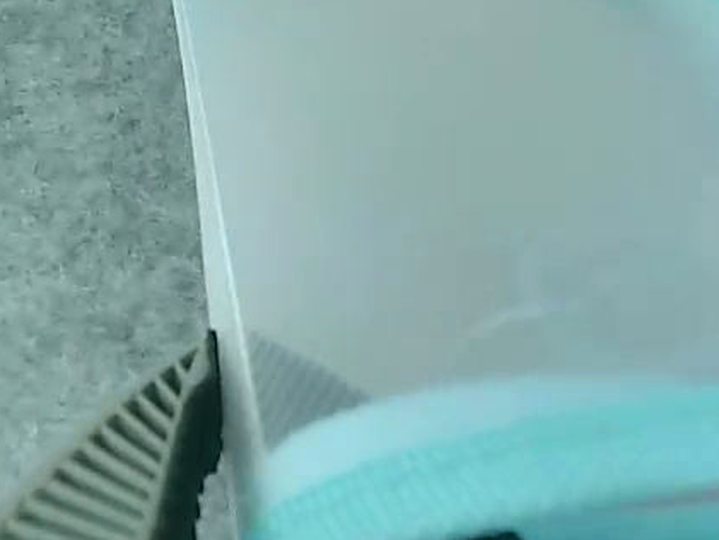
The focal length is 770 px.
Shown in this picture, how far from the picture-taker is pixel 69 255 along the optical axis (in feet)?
0.638

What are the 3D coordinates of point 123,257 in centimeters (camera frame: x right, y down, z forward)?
(-6.0, -0.3, 19.5)

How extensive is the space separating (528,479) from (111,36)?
16.1cm

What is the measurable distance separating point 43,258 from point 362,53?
0.096 metres

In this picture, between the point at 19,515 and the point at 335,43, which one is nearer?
the point at 19,515

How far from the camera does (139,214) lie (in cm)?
19.6

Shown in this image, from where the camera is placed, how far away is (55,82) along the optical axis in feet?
0.644

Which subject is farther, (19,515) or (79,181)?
(79,181)

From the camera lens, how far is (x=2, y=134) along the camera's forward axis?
0.195 meters

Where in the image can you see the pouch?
[491, 188]

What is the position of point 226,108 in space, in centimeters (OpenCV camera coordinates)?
(-3.0, -3.6, 17.0)

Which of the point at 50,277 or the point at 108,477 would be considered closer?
the point at 108,477

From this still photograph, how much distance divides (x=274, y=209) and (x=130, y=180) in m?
0.058

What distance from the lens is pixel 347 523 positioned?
8.4 centimetres

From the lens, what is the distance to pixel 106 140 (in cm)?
19.6

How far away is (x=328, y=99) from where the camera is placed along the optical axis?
173 millimetres

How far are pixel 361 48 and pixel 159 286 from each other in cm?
7.7

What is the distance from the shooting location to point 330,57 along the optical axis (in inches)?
7.05
